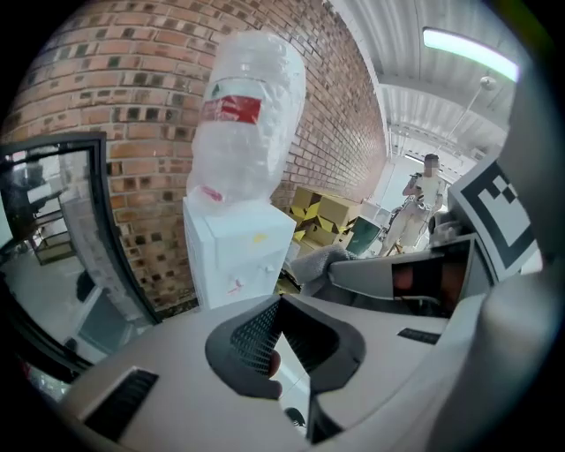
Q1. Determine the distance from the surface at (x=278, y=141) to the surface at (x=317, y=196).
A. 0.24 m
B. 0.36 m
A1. B

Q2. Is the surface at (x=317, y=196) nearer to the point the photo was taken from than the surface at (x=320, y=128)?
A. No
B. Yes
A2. B

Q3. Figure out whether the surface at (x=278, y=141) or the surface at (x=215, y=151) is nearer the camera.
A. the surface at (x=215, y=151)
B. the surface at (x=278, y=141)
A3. A

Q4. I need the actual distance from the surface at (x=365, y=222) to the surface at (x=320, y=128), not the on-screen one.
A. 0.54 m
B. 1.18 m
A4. B

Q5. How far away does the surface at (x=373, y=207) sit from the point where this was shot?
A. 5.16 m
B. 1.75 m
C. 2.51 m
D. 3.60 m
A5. C

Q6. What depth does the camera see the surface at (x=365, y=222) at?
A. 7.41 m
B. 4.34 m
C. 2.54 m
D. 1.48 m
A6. D

